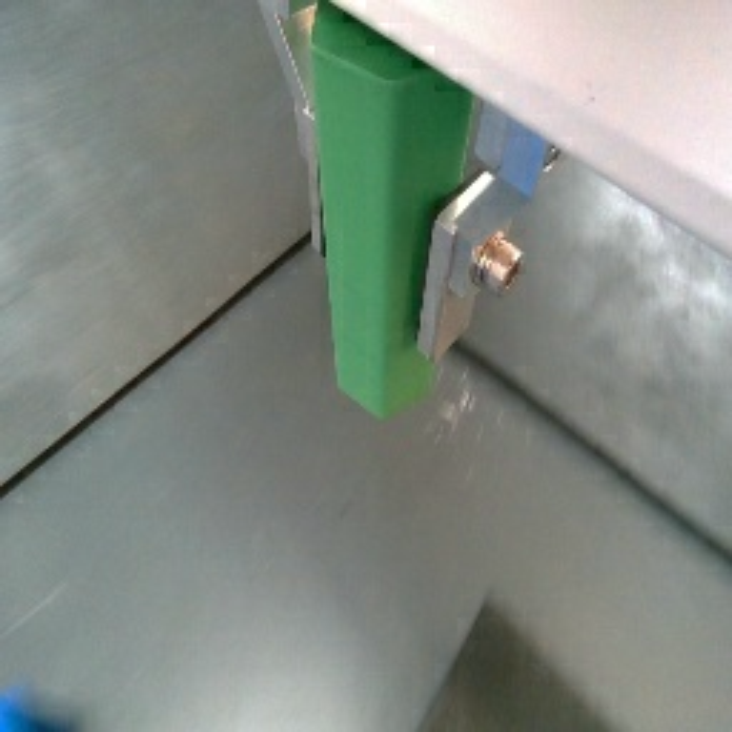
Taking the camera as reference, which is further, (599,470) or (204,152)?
(204,152)

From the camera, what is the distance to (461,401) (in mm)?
312

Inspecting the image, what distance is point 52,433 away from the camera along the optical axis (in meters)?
0.289

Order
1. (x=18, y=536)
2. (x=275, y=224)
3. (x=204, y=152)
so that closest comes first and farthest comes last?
(x=18, y=536), (x=204, y=152), (x=275, y=224)

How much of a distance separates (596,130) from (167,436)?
0.293 metres

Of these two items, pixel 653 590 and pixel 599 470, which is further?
pixel 599 470

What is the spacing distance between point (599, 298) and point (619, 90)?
0.252m

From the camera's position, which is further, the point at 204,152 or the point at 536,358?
the point at 204,152

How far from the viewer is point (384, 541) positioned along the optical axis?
263mm

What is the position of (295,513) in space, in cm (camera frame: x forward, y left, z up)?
(27.2, 3.7, -6.6)

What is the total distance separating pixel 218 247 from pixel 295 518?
0.175 metres

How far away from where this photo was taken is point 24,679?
0.228m

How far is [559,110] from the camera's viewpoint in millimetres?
66

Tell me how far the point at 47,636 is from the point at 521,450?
11.33 inches

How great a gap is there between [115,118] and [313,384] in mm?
192

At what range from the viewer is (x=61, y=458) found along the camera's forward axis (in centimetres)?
29.2

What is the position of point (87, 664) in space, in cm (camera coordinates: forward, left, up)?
(23.1, 14.1, -11.6)

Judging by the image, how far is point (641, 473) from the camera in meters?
0.269

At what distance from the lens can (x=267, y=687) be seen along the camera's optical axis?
0.225m

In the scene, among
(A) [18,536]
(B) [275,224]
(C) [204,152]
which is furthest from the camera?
(B) [275,224]

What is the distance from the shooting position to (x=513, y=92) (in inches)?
2.77

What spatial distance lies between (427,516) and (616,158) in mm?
226

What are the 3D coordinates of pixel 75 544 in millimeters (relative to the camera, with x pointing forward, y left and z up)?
(263, 167, -78)
